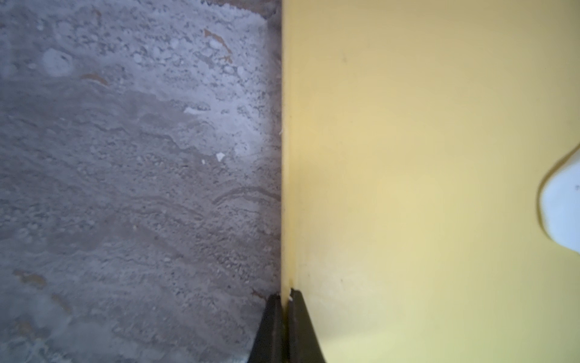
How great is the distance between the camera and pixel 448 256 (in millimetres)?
101

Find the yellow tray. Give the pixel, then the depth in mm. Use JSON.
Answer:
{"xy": [423, 141], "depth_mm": 95}

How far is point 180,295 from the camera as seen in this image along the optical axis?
91 millimetres

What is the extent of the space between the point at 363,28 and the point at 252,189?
0.083m

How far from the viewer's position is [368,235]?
95 mm

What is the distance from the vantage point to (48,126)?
0.081 m

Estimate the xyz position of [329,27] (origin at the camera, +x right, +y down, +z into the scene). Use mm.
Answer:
(19, -64, 88)

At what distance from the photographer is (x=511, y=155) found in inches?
4.07

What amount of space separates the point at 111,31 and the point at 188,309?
11.5 cm

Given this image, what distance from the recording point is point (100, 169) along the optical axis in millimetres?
84

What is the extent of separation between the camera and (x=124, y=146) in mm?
85

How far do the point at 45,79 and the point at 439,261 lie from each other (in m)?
0.188

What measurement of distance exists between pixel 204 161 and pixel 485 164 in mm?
136

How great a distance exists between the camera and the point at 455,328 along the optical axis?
103 millimetres

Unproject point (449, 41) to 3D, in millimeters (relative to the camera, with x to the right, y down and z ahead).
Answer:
(77, -63, 95)
